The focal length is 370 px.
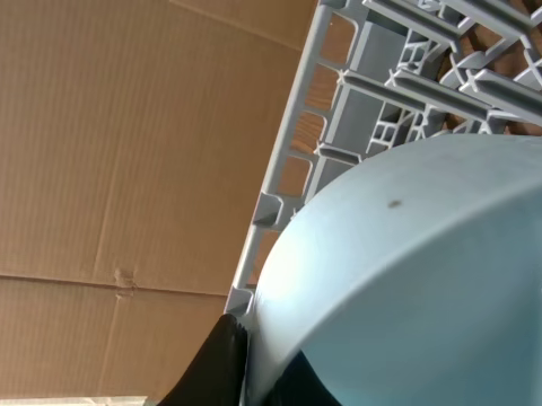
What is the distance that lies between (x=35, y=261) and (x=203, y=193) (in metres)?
0.239

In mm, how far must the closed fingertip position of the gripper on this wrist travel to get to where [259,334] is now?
17

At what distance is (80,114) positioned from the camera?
1.385ft

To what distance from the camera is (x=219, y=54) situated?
0.458 meters

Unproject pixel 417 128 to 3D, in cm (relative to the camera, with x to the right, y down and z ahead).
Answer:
(11.1, -5.8, 29.0)

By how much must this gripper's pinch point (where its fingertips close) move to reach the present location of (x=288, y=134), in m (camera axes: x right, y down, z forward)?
(0.022, -0.092, 0.220)

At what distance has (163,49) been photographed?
1.419 feet

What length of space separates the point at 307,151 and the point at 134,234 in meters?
0.290

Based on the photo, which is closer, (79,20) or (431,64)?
(431,64)

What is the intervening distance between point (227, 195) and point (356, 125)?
0.808ft

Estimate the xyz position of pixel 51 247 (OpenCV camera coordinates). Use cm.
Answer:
(-28.9, 5.9, 46.0)

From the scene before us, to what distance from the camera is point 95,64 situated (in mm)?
411

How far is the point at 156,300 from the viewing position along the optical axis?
541mm

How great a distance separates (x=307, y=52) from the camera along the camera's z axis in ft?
0.988

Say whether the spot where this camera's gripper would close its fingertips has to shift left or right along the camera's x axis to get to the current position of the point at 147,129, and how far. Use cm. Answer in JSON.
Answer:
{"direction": "left", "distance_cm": 15.0}

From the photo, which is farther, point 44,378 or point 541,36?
point 44,378

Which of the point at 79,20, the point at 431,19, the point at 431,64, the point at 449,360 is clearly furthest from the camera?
the point at 79,20

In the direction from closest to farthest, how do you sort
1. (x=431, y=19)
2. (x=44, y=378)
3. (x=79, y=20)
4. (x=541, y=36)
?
(x=541, y=36)
(x=431, y=19)
(x=79, y=20)
(x=44, y=378)

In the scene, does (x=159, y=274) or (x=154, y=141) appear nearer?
(x=154, y=141)

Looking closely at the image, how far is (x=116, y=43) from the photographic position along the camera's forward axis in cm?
41.2

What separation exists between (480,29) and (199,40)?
1.004 ft

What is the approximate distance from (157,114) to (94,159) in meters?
0.098

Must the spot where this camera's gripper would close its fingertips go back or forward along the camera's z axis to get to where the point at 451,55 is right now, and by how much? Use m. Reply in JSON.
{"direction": "forward", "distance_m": 0.172}

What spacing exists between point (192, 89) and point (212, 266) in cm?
26.0

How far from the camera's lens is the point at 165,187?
489mm

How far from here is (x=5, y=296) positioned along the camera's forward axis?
1.504 ft

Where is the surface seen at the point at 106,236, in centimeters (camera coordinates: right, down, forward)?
(-22.4, 4.5, 48.2)
